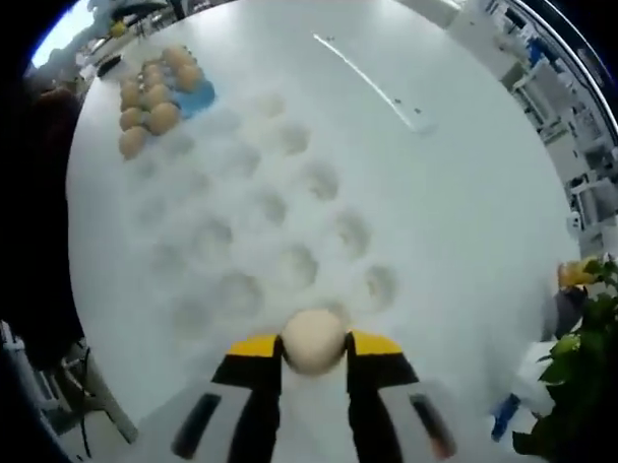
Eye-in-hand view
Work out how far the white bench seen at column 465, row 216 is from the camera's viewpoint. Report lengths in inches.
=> Roughly 8.5 inches
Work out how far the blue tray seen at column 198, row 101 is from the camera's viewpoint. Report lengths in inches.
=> Roughly 7.7 inches
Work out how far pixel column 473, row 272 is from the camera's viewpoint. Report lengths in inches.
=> Roughly 7.9 inches
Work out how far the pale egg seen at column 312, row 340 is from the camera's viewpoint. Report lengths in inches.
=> Roughly 3.9 inches
